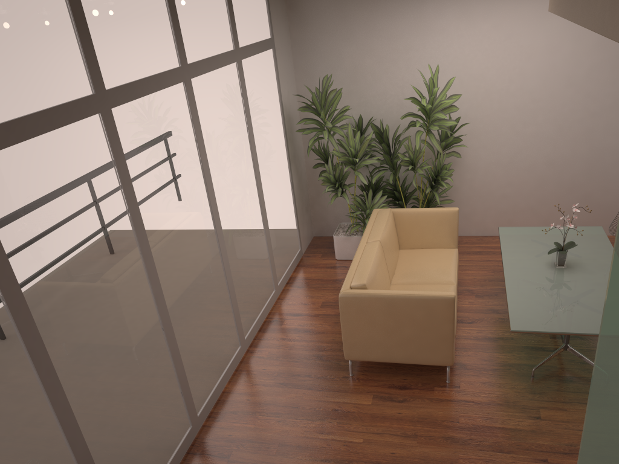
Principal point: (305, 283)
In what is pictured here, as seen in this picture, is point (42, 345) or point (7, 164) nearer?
point (7, 164)

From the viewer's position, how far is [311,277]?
20.0 feet

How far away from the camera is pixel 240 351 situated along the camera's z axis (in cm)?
480

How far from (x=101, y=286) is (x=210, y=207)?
1437 millimetres

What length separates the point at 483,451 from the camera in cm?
358

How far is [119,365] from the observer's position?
311cm

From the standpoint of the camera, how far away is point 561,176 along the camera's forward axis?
5957mm

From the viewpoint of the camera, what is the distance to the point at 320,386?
14.3 feet

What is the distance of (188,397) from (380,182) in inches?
140

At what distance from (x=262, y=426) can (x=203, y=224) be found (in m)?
1.60

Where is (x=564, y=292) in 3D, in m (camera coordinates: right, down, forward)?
(2.02, 0.06, 4.16)

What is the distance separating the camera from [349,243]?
6259 mm

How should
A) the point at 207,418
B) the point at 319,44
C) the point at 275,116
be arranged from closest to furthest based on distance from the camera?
the point at 207,418 → the point at 275,116 → the point at 319,44

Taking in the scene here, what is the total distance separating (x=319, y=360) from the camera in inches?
184

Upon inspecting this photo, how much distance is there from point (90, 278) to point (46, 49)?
44.3 inches

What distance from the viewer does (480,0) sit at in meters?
5.35

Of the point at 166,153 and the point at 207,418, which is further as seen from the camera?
the point at 207,418

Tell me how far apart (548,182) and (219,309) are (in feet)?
13.3

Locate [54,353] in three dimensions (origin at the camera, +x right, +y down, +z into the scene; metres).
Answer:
(-1.22, 0.34, 2.60)

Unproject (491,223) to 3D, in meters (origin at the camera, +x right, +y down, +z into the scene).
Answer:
(2.23, -0.72, 6.42)

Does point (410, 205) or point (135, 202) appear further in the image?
point (410, 205)

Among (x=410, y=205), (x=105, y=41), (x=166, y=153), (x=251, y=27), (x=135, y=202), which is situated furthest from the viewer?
(x=410, y=205)

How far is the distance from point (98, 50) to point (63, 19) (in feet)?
0.89
